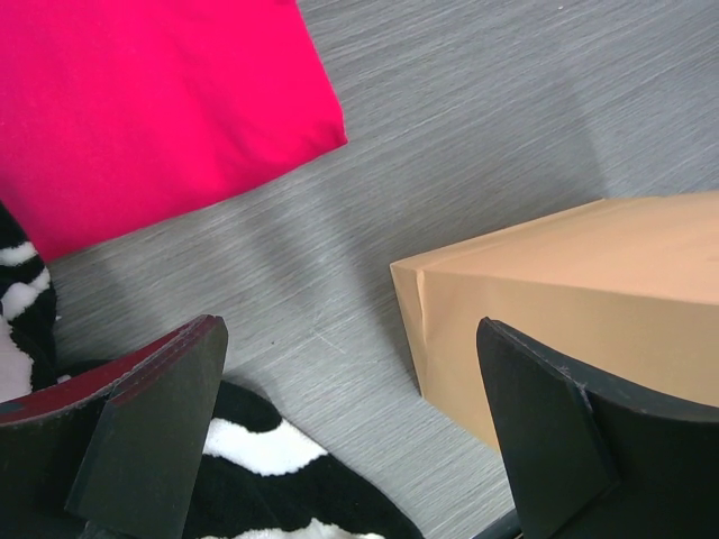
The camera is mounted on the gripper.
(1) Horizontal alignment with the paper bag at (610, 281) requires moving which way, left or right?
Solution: right
